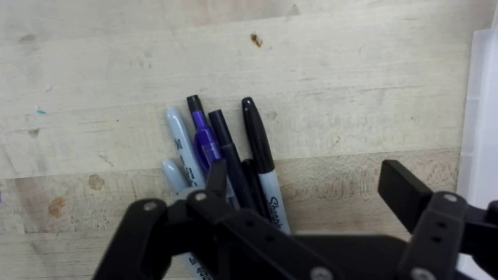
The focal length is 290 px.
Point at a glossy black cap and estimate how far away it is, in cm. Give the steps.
Position in the image: (255, 127)
Edges: (246, 97), (266, 172)
Apparent size = sqrt((266 - 246)**2 + (172 - 97)**2) = 78 px
Real size ~ 5.1 cm
Distance from the camera = focal length * real size / apparent size = 290 * 5.1 / 78 = 19.0 cm
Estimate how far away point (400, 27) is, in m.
0.174
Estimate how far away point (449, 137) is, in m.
0.188
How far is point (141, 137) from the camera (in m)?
0.200
